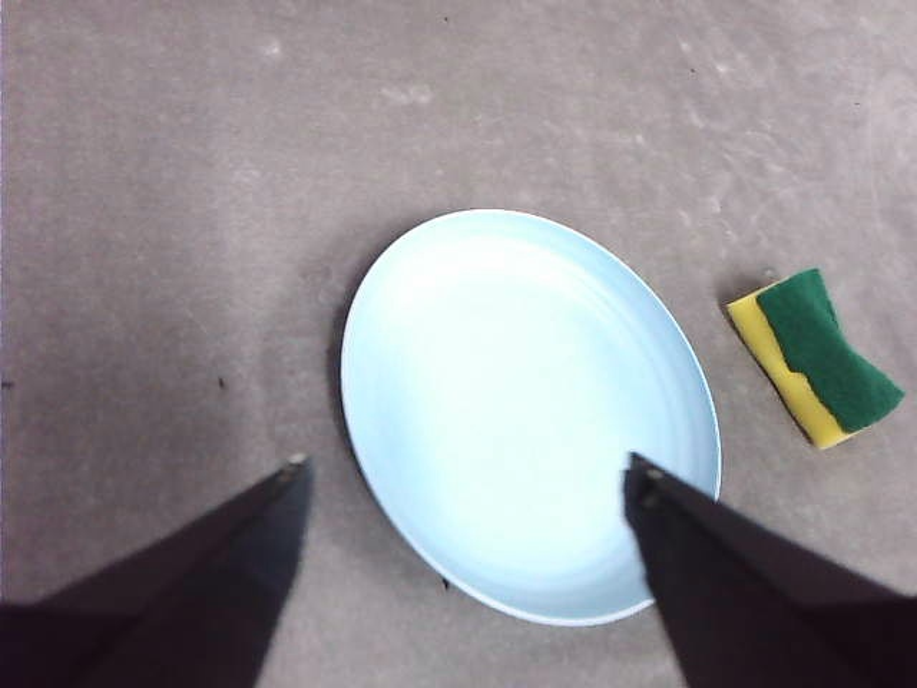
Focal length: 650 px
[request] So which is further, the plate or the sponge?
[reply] The sponge
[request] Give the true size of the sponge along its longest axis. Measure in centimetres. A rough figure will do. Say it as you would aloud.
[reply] Ten centimetres
